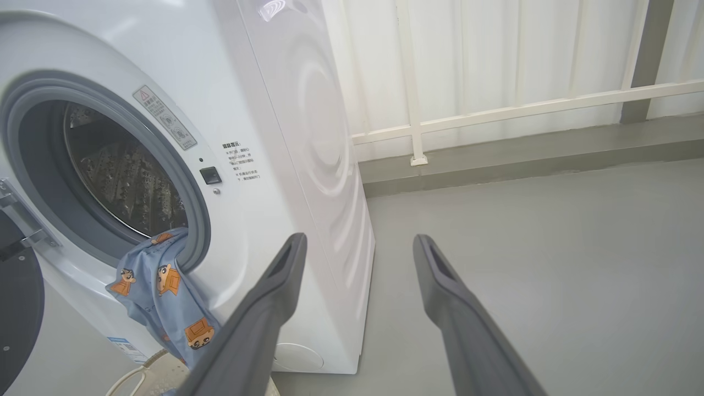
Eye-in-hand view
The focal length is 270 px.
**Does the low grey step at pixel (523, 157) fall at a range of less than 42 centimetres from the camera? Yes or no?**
no

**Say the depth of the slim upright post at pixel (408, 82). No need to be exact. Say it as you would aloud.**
one hundred five centimetres

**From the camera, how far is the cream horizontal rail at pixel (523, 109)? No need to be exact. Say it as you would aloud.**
one hundred six centimetres

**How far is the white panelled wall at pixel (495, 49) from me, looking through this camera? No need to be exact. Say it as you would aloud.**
ninety-eight centimetres

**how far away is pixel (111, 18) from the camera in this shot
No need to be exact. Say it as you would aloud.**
twenty-five centimetres

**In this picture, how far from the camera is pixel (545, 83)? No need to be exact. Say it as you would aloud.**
one hundred two centimetres

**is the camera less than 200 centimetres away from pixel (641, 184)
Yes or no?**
yes

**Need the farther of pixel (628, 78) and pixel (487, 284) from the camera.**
pixel (628, 78)

